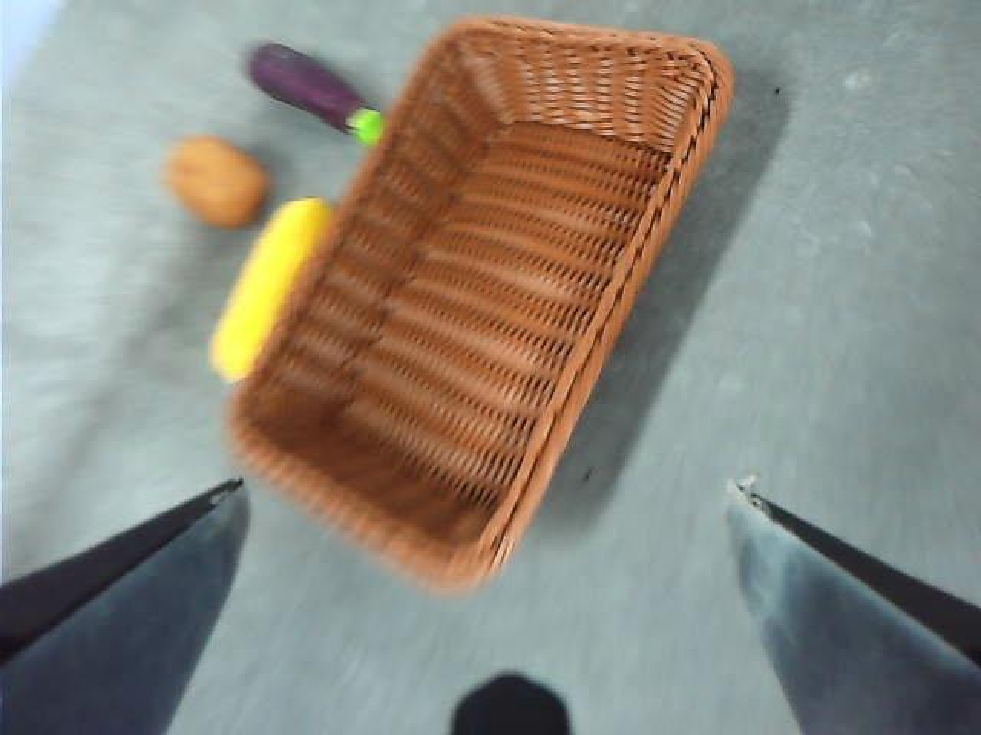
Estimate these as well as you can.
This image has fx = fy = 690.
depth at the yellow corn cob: 43.8cm
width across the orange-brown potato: 7.3cm
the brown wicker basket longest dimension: 29.0cm
